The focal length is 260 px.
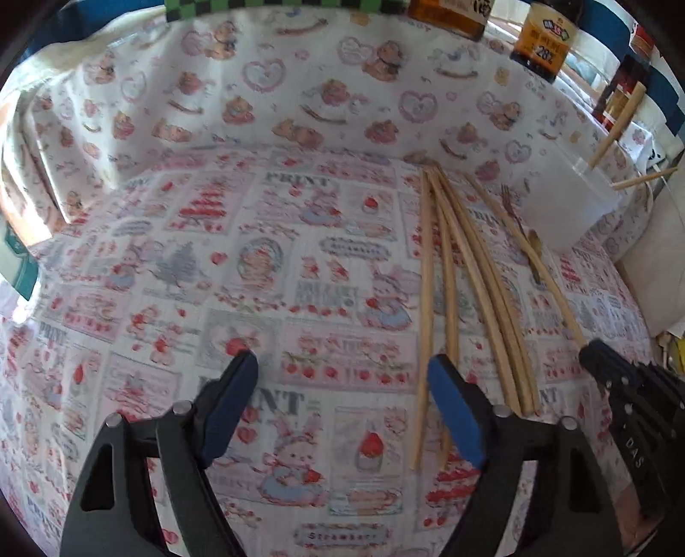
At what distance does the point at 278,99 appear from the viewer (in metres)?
0.18

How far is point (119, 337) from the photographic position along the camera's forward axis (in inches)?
4.40

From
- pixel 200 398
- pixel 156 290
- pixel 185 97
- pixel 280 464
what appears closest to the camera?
pixel 200 398

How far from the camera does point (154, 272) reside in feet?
0.45

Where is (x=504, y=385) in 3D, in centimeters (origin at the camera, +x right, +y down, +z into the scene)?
(9.8, 5.9, 12.7)

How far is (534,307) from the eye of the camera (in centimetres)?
16.8

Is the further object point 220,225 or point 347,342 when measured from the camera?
point 220,225

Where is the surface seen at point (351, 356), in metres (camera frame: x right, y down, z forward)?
(0.005, 0.036, 0.131)

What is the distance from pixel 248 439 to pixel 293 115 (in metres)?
0.24

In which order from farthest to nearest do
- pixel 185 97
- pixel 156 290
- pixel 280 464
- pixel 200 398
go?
1. pixel 185 97
2. pixel 156 290
3. pixel 280 464
4. pixel 200 398

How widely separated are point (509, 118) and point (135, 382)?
14.19 inches

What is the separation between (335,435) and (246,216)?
149 mm

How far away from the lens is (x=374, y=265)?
164mm

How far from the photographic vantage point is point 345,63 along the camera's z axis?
0.15m

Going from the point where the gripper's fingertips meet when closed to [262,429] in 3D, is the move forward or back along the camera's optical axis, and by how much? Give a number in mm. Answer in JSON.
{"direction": "back", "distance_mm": 26}

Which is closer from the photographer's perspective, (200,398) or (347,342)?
(200,398)

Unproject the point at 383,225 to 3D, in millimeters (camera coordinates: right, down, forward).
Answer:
(30, -44, 185)

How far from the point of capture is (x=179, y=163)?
0.20 metres

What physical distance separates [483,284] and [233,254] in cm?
16.7

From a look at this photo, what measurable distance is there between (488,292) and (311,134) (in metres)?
0.20

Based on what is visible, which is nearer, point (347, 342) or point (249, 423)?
point (249, 423)

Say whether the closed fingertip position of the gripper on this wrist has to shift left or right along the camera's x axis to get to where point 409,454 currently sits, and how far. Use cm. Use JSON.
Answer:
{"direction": "right", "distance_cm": 3.4}

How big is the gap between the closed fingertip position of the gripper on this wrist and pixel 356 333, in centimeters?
1.5

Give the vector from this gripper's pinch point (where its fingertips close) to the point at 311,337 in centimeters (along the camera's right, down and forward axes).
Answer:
(-1.5, -0.9, 0.3)

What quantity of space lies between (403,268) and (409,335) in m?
0.05

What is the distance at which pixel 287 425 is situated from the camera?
108 mm

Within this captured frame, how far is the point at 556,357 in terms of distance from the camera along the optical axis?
14.6 cm
